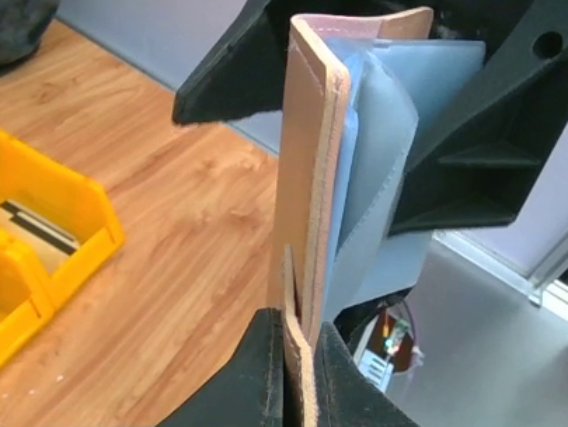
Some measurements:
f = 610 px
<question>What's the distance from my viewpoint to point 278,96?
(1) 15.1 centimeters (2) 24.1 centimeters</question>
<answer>(2) 24.1 centimeters</answer>
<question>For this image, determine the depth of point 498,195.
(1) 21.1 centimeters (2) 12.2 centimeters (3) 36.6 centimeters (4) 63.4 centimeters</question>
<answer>(1) 21.1 centimeters</answer>
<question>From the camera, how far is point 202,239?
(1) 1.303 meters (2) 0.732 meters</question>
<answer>(2) 0.732 meters</answer>
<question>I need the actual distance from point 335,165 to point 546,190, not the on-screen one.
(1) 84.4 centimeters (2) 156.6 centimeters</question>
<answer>(1) 84.4 centimeters</answer>
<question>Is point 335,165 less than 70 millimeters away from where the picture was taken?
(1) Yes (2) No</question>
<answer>(2) No</answer>
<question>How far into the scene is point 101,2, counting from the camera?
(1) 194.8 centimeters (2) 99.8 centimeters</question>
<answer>(2) 99.8 centimeters</answer>
